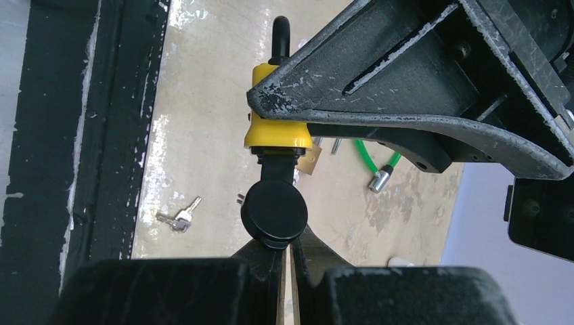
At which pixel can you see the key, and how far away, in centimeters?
[183, 220], 36.3 centimeters

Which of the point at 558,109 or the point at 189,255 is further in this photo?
the point at 189,255

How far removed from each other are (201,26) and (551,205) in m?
0.36

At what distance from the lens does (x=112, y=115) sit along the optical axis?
0.30 meters

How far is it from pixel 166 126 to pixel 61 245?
0.16m

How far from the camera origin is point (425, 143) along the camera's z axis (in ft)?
0.57

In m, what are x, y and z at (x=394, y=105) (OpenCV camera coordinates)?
(0.040, -0.024, 0.115)

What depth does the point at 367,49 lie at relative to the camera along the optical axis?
0.370ft

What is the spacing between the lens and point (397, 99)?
11.5 centimetres

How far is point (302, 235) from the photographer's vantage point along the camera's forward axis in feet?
0.34

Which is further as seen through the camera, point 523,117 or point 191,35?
point 191,35

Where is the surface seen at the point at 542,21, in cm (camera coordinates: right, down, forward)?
(10.8, -6.2, 12.5)

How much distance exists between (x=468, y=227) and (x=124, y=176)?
75.9 cm

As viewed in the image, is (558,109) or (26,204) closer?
(558,109)

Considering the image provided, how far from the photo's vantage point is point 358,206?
1.765 feet

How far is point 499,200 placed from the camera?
0.68 meters

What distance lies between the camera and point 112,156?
310 millimetres

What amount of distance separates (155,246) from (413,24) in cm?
35.6
